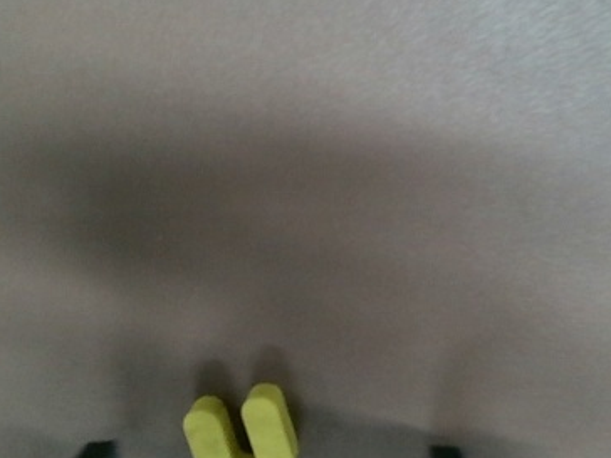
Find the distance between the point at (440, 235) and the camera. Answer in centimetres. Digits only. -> 14.4
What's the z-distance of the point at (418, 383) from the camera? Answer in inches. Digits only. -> 6.0
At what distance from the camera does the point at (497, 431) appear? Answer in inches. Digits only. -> 5.9
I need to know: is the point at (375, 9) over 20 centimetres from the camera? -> no
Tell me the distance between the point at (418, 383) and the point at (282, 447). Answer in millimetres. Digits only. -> 35
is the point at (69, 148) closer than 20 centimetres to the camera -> yes
